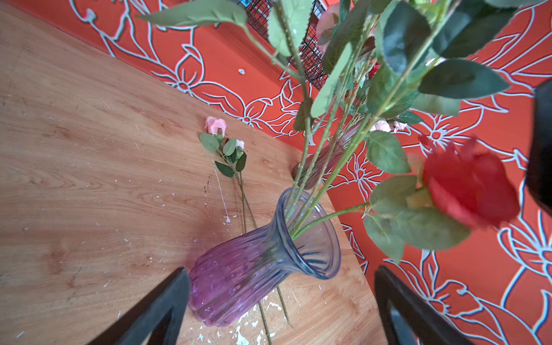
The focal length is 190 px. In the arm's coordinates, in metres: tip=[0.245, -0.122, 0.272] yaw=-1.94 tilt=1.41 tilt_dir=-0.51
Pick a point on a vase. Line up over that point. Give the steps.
Vase: at (234, 274)
Going straight down, the gripper lands: below the image
Gap right in the image ≈ 0.063 m
Gap up in the image ≈ 0.069 m
Image right, in the arm's axes = (cos(yaw), sin(yaw)) = (cos(-1.94), sin(-1.94)) = (-0.361, -0.933)
Image up, in the arm's axes = (-sin(yaw), cos(yaw)) = (0.933, -0.361)
Move = gap right × image right + gap up × image up = 0.063 × (-0.361, -0.933) + 0.069 × (0.933, -0.361) = (0.042, -0.084) m
Goal = tip + move = (0.245, -0.122) + (0.042, -0.084) = (0.287, -0.206) m
Distance to move = √(0.042² + (-0.084)²) = 0.094 m
Lined up already (within 0.02 m)? 0.094 ≥ 0.02, so no
